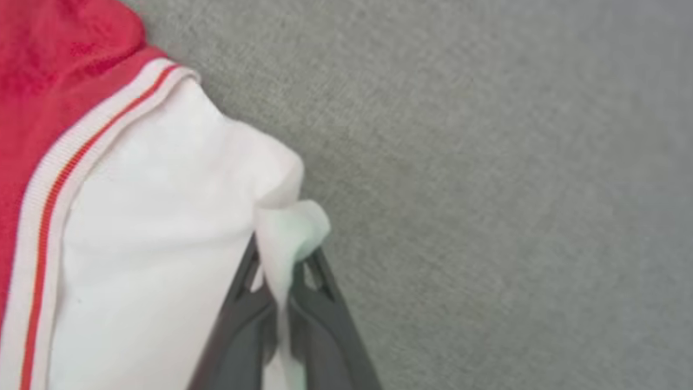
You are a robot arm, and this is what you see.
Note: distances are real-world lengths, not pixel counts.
How far are the spot at [314, 108] and the spot at [595, 1] from each other? Spell it out.

Six inches.

Which of the spot at [595, 1] and the spot at [97, 107] is at the front, depth-wise?

The spot at [97, 107].

How much distance separates the camera from the spot at [322, 75]? Spell it out.

Six inches.

i need the depth for the spot at [314, 108]
Spell it out.

Six inches.

Which sits closer to the camera, the spot at [399, 5] or the spot at [5, 322], in this frame?

The spot at [5, 322].

Guess how far the spot at [318, 133] is from the lens. Spell it out.

Six inches.

How far is the spot at [322, 75] to the spot at [5, 322]? Spell it out.

Five inches.

